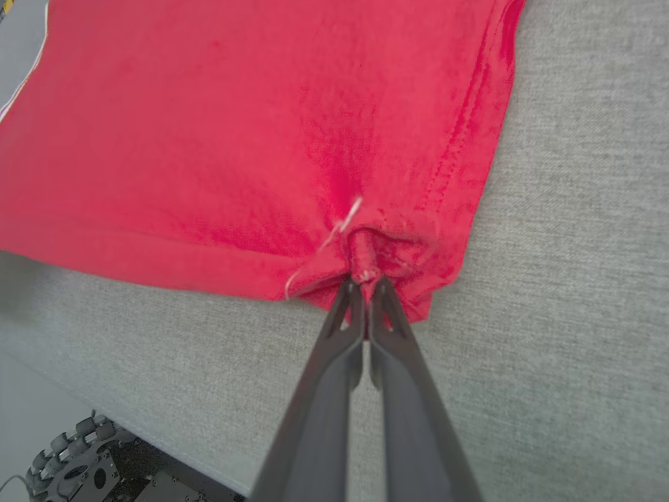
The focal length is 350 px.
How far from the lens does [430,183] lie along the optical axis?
4.87 inches

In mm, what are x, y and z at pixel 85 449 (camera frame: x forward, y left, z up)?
(441, 310, -247)

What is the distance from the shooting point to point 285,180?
0.492 ft

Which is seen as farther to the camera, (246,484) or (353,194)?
(246,484)

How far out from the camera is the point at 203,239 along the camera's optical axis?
0.540ft

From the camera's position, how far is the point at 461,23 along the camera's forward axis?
5.27 inches

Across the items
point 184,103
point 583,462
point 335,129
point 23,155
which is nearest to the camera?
point 583,462

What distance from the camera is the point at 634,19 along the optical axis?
0.373 ft

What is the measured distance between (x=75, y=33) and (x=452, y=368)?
1.231ft

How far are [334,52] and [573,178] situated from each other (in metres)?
0.112

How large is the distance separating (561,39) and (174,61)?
0.660 ft

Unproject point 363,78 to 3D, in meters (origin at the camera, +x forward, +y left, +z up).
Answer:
(0.146, -0.012, 0.072)

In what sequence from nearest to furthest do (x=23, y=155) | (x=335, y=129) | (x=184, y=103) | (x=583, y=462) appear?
(x=583, y=462), (x=335, y=129), (x=184, y=103), (x=23, y=155)

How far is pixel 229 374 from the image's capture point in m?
0.171

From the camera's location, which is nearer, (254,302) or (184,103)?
(254,302)

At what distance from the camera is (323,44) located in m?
0.161

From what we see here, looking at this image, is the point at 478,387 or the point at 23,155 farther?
the point at 23,155

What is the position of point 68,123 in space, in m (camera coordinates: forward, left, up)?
(0.252, 0.188, 0.090)

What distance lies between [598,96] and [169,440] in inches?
9.83

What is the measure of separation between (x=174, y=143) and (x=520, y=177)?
16.8cm

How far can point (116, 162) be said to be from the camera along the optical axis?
0.210m

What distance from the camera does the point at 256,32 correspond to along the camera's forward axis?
0.605 feet
